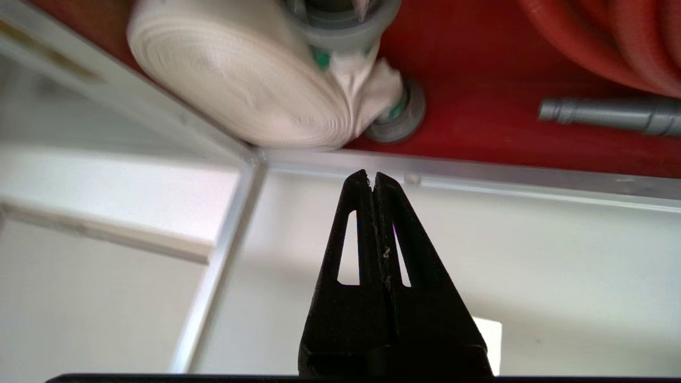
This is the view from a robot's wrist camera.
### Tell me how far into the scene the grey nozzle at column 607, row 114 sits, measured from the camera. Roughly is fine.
roughly 40 cm

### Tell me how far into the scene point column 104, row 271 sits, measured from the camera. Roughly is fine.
roughly 69 cm

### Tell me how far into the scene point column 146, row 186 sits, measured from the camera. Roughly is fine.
roughly 68 cm

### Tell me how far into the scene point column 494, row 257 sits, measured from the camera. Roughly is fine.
roughly 41 cm

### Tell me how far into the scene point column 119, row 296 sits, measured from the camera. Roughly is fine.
roughly 67 cm

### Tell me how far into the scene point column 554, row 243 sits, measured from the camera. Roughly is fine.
roughly 39 cm

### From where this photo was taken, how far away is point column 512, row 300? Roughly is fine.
roughly 39 cm

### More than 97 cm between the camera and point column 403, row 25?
no

